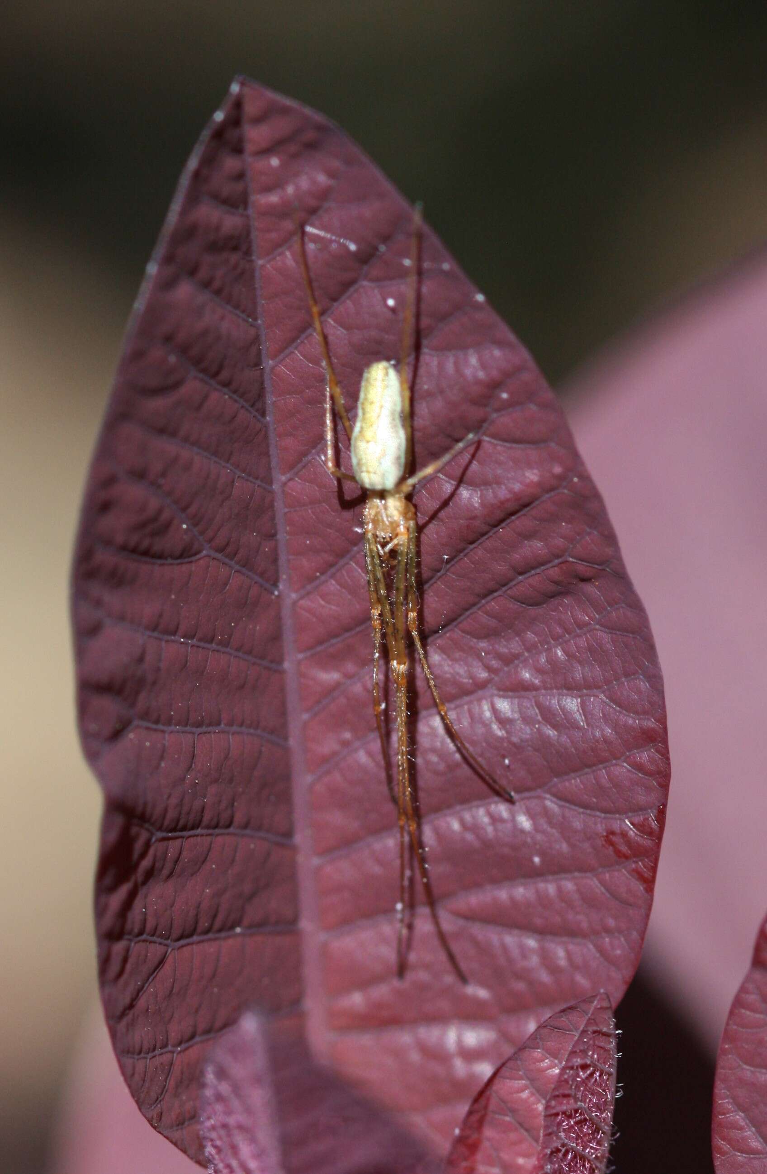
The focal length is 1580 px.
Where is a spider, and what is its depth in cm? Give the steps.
Pixel: (390, 565)
Edge pixels: (414, 218), (461, 976)
Span in pixels = √((461 - 414)² + (976 - 218)²) = 759 px
Actual span ≈ 4.1 cm
Distance = focal length × actual span / span in pixels = 1580 × 4.1 / 759 = 8.5 cm
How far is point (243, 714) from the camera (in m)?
0.080
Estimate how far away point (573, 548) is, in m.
0.076
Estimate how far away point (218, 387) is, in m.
0.075
